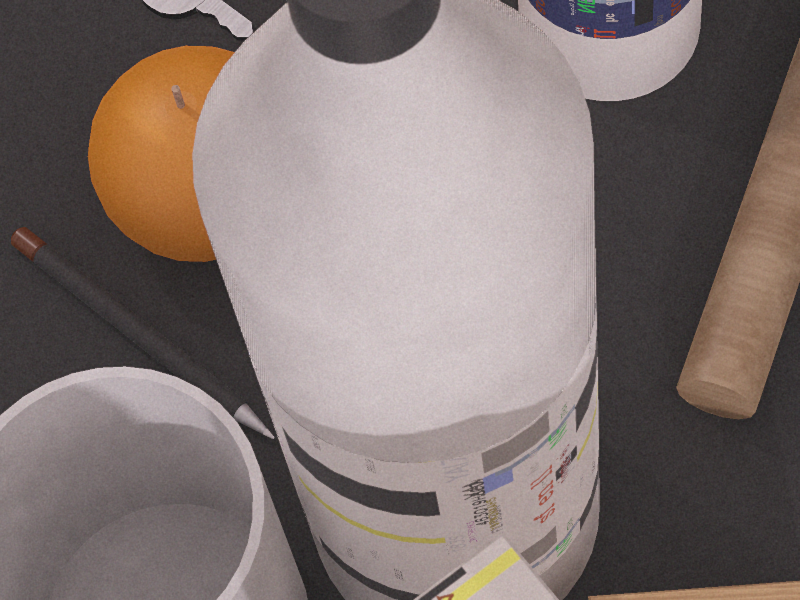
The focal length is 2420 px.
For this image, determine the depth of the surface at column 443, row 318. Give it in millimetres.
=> roughly 511 millimetres
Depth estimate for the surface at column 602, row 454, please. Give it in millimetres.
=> roughly 744 millimetres
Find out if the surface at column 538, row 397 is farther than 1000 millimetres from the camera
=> no
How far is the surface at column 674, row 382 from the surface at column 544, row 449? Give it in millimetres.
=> roughly 154 millimetres
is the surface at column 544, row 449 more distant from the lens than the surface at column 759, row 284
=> no
